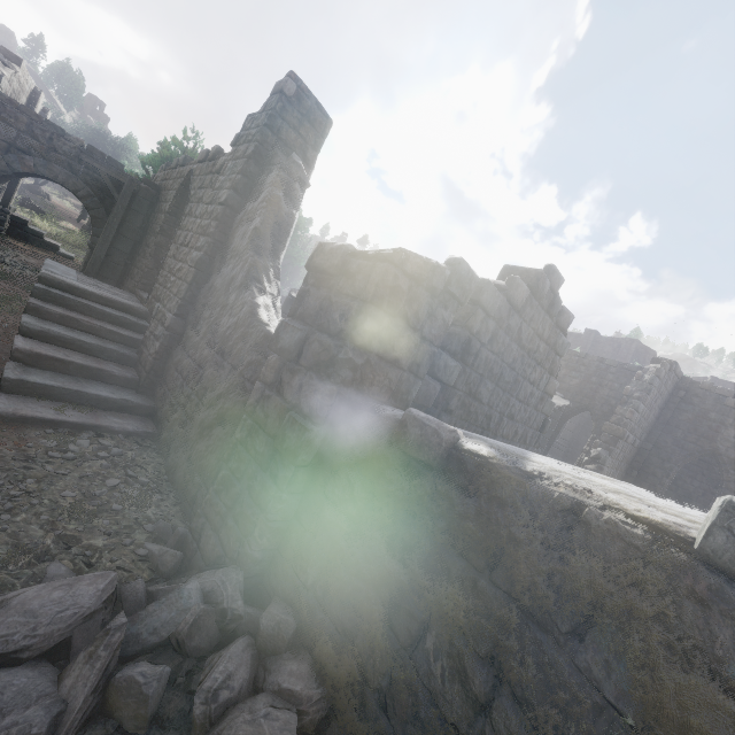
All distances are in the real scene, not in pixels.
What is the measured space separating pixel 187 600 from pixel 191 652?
413 millimetres

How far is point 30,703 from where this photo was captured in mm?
2525

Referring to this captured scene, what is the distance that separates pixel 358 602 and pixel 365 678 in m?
0.52

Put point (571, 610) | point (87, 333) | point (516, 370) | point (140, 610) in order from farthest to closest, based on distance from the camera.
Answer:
point (87, 333) → point (516, 370) → point (140, 610) → point (571, 610)

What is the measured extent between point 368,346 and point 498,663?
105 inches

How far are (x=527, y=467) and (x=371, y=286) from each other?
212cm

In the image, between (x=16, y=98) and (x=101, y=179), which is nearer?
(x=101, y=179)

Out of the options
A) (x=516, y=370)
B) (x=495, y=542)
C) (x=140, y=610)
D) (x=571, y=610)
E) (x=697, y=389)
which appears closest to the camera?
(x=571, y=610)

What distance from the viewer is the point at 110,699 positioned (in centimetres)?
263

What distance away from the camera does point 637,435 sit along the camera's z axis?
16.4 meters

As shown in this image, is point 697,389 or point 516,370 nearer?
point 516,370

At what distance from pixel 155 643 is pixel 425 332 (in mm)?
3890

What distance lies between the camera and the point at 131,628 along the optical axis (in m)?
3.26

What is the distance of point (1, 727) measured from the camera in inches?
93.2

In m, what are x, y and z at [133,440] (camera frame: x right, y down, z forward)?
(-4.27, 1.33, 6.72)

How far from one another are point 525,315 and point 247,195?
240 inches

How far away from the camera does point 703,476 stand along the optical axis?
23.2 metres

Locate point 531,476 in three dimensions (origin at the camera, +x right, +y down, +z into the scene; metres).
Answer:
(1.28, 0.85, 2.88)

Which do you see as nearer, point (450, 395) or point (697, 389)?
point (450, 395)

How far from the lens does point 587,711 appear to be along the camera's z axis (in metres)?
2.05

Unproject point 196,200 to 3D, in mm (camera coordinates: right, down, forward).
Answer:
(-4731, -4636, 10195)

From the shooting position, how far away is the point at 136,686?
2627mm

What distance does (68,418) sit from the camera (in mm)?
6172
